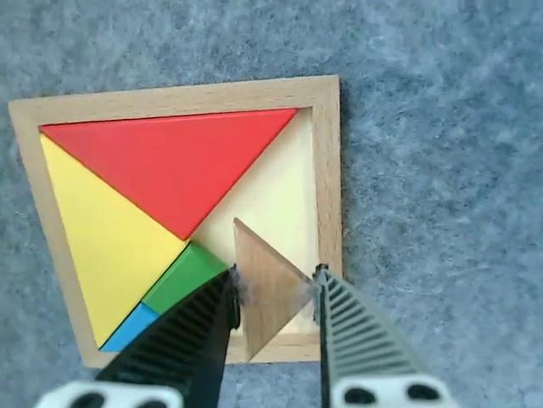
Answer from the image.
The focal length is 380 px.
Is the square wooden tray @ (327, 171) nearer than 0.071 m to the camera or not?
nope
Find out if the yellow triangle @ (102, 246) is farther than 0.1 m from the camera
yep
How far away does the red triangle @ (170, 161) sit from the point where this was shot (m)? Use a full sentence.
From the viewpoint of this photo, the red triangle @ (170, 161) is 0.145 m away.
